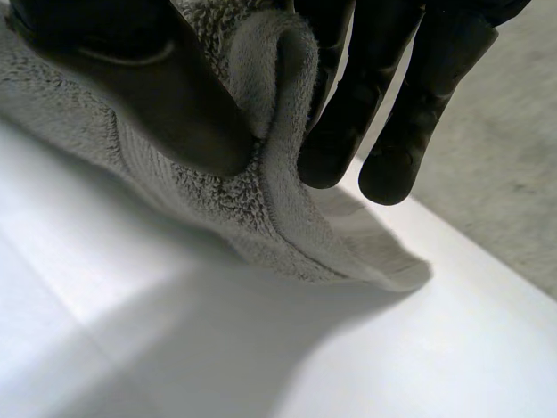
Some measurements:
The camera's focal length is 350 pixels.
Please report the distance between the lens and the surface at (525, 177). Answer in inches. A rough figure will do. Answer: roughly 21 in
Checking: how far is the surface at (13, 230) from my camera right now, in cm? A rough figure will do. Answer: roughly 17 cm
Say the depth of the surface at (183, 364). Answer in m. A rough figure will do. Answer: roughly 0.17 m
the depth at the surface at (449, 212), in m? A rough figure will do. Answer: roughly 0.58 m
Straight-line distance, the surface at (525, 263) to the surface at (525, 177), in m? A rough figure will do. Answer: roughly 0.14 m
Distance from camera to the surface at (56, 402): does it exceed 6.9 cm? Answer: yes
